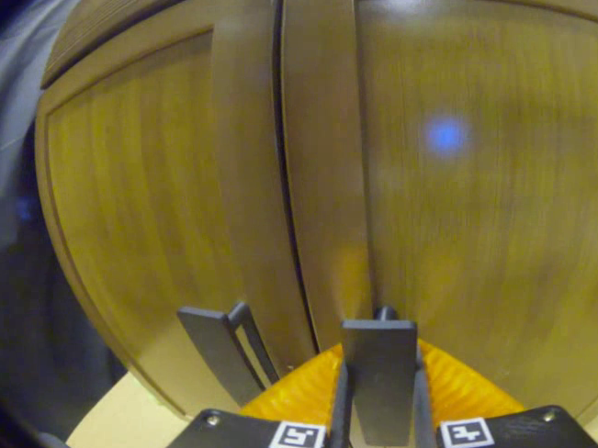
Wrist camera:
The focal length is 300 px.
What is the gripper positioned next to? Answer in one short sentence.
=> The gripper is right next to a dark handle on the right-hand wooden door.
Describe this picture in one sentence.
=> A gripper with orange fingers reaches for a dark handle on a wooden cabinet with two closed doors, seen through a wide-angle lens.
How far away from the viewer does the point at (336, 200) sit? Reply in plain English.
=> The distance from the camera to the point at (336, 200) is 0.111 metres.
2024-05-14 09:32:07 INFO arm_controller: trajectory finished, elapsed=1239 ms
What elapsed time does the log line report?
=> 1239 ms
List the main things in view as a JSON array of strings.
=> ["wooden cabinet doors", "dark door handles", "orange gripper fingers", "black and white square markers"]
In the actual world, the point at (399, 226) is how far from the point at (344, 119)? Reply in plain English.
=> A straight line from the point at (399, 226) to the point at (344, 119) would be 0.052 metres long.
